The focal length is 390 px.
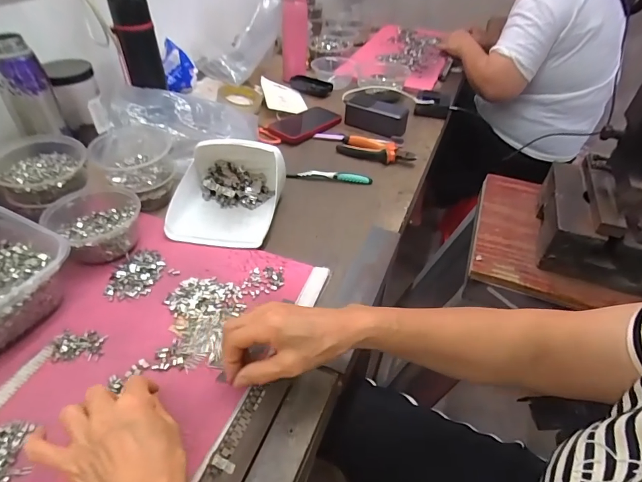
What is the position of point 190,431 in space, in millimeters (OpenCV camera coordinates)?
(-123, 179, 366)

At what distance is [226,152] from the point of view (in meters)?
0.642

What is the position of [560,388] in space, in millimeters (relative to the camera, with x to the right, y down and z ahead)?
(230, 142, 375)

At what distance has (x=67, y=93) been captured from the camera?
68.4 cm

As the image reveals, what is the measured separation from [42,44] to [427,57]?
96.7cm

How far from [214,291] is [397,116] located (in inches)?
20.79

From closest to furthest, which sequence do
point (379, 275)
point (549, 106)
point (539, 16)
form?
1. point (379, 275)
2. point (539, 16)
3. point (549, 106)

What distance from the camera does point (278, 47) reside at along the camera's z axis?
4.008ft

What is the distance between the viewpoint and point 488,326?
1.245 ft

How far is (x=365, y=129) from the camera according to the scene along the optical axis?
32.85 inches

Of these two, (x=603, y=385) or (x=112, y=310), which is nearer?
(x=603, y=385)

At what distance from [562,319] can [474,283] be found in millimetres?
237

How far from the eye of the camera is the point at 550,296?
56.5 centimetres

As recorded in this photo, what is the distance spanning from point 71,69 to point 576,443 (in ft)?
2.700

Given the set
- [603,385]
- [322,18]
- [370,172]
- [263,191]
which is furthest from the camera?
[322,18]

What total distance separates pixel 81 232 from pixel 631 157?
74.9 cm

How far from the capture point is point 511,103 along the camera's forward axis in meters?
1.020

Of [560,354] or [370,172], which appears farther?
[370,172]

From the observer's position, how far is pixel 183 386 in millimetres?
395

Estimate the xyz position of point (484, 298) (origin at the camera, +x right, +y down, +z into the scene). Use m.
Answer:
(0.258, 0.091, 0.615)

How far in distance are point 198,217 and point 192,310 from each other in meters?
0.174

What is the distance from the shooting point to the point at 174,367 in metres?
0.407

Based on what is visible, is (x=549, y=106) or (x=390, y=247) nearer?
(x=390, y=247)
